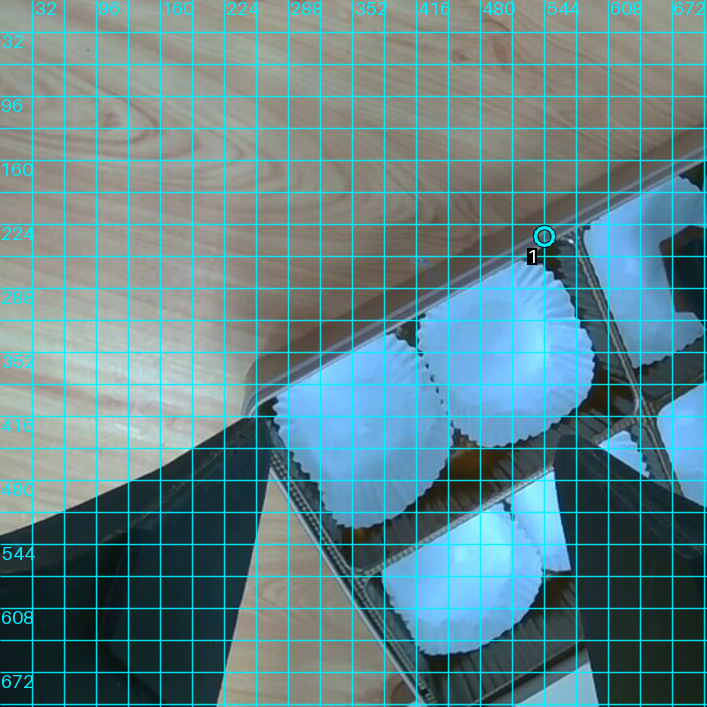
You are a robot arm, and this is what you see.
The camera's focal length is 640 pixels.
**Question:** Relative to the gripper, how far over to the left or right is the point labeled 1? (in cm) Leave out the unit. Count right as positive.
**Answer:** +5.2

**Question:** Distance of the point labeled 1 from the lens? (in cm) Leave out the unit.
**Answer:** 26.3

